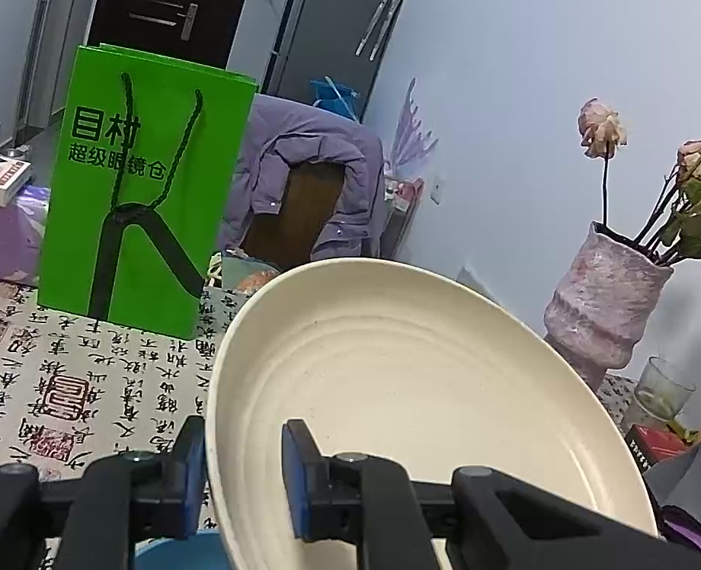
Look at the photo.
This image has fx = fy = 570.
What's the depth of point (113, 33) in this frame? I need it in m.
4.23
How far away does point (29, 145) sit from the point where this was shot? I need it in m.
3.27
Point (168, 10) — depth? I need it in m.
4.28
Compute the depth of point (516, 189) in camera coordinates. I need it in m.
1.64
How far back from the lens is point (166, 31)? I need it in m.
4.36
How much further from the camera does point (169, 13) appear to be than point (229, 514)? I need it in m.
4.17
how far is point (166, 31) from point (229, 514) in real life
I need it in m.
5.02
